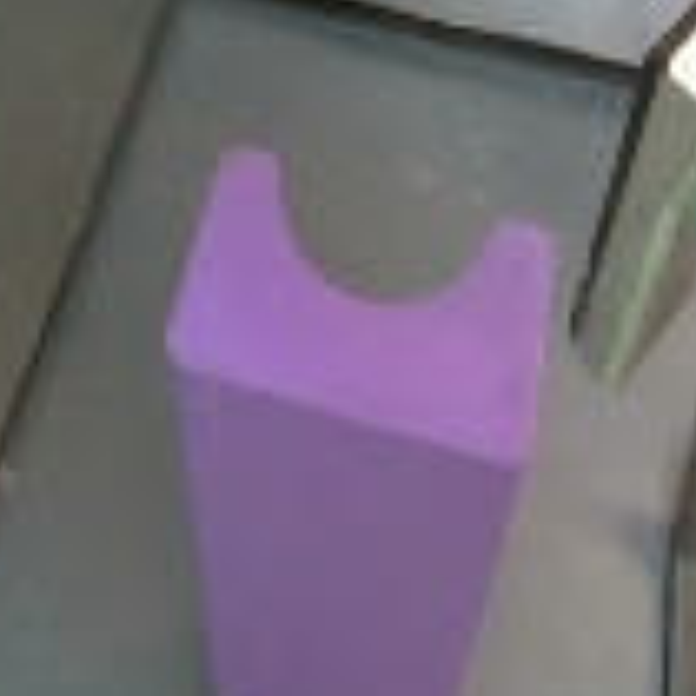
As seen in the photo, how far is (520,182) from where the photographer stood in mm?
381

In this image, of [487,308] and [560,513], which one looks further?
[560,513]

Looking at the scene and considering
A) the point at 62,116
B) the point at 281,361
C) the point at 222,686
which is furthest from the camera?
the point at 62,116

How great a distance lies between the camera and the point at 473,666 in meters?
0.30

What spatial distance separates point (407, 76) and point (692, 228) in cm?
29.3

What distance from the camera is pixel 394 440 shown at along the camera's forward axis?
16.6 centimetres

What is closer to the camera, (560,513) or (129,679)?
(129,679)

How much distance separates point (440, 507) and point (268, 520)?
36mm

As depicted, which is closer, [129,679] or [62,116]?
[129,679]

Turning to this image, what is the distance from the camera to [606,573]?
0.32 meters

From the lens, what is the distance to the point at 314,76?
1.309 feet

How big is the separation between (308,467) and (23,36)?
21.8 centimetres

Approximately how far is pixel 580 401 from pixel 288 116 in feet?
0.44

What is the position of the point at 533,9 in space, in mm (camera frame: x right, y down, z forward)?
(71, -97, 395)

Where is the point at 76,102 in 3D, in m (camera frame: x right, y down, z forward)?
(-0.096, -0.065, 0.359)

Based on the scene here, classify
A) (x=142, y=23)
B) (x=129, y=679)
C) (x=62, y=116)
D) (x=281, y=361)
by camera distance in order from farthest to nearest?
1. (x=142, y=23)
2. (x=62, y=116)
3. (x=129, y=679)
4. (x=281, y=361)

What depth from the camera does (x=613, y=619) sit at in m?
0.31

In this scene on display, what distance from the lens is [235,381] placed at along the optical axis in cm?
16.6

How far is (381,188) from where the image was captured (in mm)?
377

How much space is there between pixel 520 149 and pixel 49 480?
0.19 m

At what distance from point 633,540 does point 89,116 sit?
0.693 feet

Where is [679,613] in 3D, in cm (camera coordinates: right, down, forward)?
(9.6, 5.7, 30.8)

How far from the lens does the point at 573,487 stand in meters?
0.33
